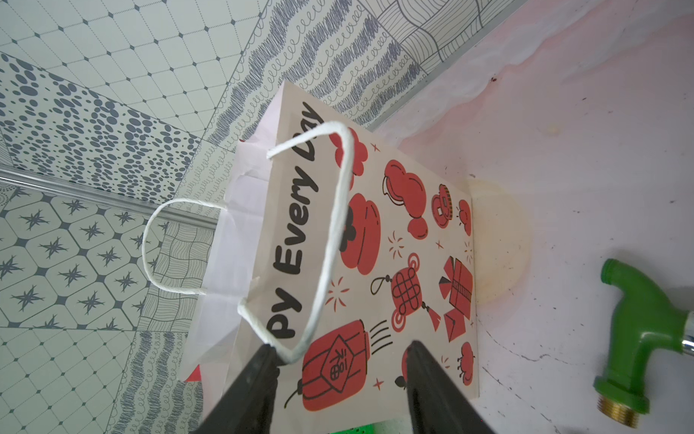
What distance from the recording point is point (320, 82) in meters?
0.458

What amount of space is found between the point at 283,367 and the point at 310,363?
18mm

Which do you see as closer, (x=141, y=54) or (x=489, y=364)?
(x=489, y=364)

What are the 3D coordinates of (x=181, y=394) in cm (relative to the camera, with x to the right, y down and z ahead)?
(-46.6, 46.3, 70.3)

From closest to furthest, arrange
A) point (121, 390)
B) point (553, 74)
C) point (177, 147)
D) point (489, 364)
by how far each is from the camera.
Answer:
point (489, 364) → point (553, 74) → point (177, 147) → point (121, 390)

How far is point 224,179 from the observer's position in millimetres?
702

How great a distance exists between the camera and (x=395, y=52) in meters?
0.421

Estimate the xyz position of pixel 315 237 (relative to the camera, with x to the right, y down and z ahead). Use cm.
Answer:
(-2.0, 1.2, 16.0)

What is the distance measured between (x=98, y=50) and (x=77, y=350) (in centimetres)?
64.2

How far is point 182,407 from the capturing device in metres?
0.695

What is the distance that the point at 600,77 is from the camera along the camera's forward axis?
26.1 cm

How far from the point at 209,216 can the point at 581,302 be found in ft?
3.151

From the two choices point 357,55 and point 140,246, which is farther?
point 140,246

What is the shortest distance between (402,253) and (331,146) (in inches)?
4.08

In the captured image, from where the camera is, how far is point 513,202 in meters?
0.293

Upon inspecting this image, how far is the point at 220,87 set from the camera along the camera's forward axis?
0.456 meters

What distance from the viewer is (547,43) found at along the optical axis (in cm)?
30.7

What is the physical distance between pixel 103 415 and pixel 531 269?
0.924 m

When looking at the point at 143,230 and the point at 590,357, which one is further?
the point at 143,230

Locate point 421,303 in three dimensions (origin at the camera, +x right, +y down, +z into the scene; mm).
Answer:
(65, 70, 227)

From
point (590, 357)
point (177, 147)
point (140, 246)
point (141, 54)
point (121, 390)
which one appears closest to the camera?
point (590, 357)

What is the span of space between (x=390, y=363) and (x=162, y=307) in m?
0.812

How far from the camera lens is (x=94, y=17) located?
34.8 cm
